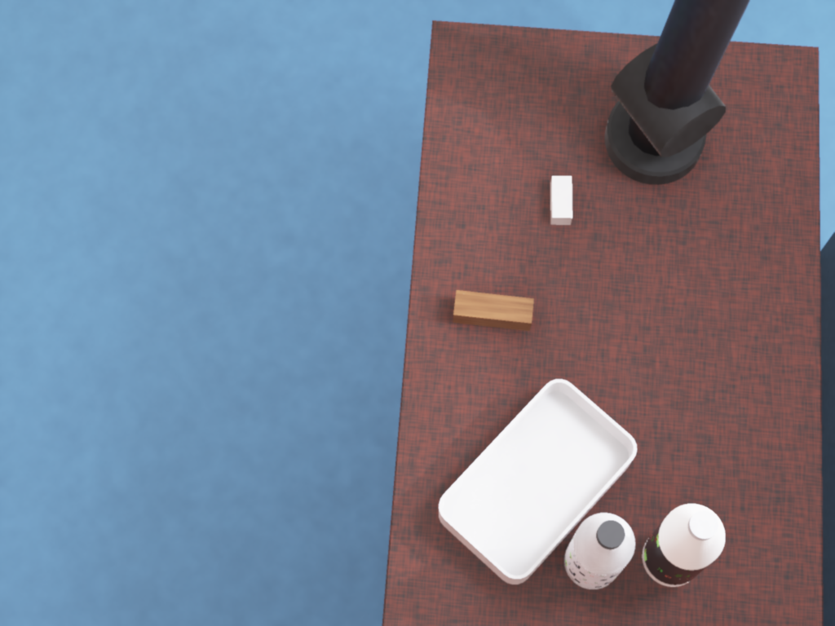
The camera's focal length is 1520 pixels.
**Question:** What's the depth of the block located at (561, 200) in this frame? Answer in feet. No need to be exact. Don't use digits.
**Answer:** six feet

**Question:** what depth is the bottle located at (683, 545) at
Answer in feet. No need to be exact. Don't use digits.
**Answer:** five feet

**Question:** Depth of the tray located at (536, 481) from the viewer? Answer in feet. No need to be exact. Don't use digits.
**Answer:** six feet

